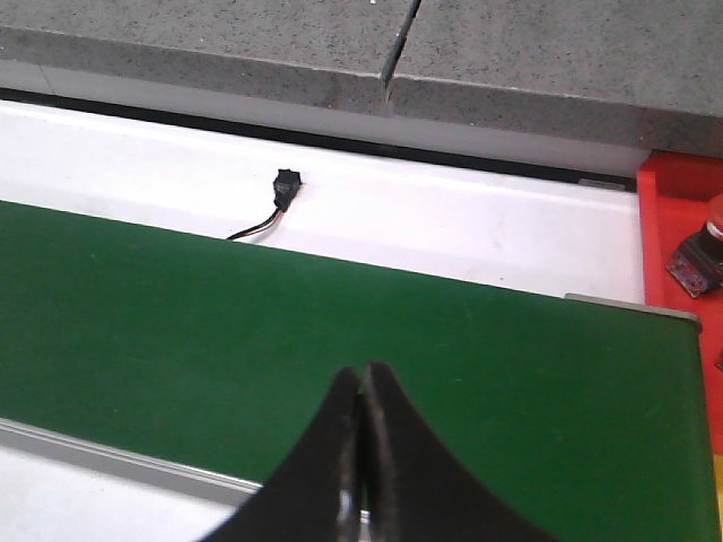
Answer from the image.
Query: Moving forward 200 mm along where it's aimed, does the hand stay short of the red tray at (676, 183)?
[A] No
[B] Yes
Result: B
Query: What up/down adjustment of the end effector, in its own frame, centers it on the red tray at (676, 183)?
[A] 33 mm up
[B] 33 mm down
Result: B
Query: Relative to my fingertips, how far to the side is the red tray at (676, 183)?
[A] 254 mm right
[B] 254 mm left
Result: A
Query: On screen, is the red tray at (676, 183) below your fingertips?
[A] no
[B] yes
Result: A
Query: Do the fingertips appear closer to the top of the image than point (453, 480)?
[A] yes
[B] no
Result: A
